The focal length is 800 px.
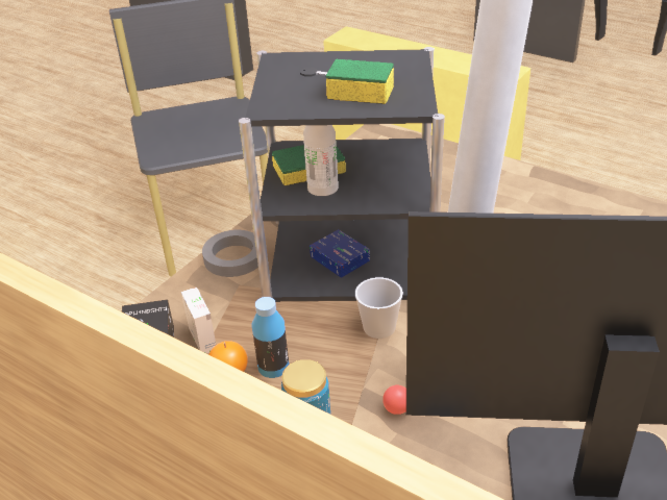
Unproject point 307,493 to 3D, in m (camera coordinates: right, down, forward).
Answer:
(-0.015, 0.139, 0.455)

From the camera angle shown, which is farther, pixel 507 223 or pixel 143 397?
pixel 507 223

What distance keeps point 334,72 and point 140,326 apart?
2.565 ft

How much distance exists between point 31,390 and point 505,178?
1241mm

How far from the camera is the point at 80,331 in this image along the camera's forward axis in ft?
1.679

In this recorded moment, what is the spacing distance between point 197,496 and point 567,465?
0.690 m

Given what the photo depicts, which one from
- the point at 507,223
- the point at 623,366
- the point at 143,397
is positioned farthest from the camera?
the point at 623,366

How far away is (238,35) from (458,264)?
2195 millimetres

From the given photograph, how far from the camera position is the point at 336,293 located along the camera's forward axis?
139.1cm

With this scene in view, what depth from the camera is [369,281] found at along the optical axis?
1.314 meters

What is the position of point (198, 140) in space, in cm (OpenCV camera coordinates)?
(-46.4, -37.8, 275.6)

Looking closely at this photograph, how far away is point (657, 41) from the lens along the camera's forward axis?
4.067 feet

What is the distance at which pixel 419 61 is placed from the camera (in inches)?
51.74

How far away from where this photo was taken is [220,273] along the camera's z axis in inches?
57.43

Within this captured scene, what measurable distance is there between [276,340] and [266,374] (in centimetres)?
7.5

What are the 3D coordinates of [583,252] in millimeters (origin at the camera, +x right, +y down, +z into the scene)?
(264, 3, 835)

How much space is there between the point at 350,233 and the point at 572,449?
0.604 meters

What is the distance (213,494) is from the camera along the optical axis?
53.2cm

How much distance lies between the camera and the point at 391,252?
1475 millimetres

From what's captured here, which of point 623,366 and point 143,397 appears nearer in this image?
point 143,397

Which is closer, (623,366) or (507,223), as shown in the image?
(507,223)

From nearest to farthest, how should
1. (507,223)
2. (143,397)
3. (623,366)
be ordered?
(143,397), (507,223), (623,366)

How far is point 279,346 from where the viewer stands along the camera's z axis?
1.220 meters
